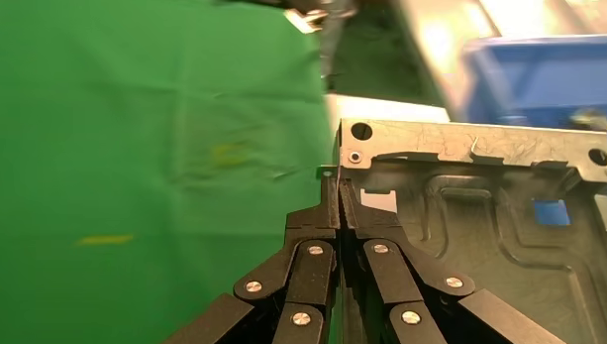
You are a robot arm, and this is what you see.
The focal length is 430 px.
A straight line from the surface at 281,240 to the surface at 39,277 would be 26.4 centimetres long.
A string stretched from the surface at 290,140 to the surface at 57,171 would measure 30.5 centimetres.
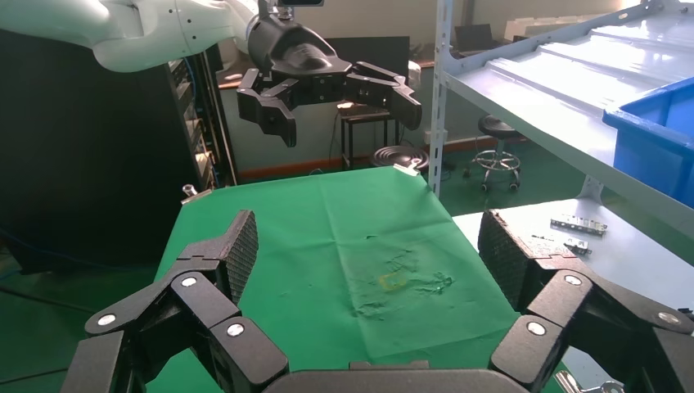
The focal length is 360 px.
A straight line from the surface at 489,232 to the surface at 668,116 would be 42.0 centimetres long.
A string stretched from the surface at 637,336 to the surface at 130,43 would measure 61.5 centimetres.
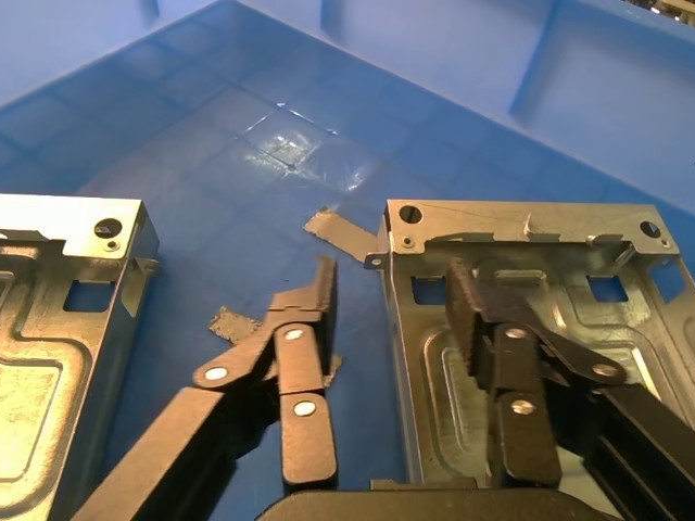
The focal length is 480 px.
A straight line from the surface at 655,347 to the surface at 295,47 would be 25.7 centimetres long.
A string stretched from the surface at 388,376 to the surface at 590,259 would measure 9.4 centimetres.
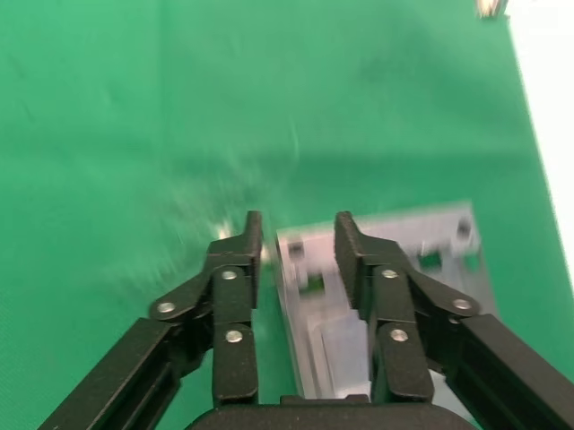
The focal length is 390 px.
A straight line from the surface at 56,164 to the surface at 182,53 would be 8.7 centimetres long.
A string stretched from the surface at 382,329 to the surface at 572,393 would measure 3.4 centimetres.
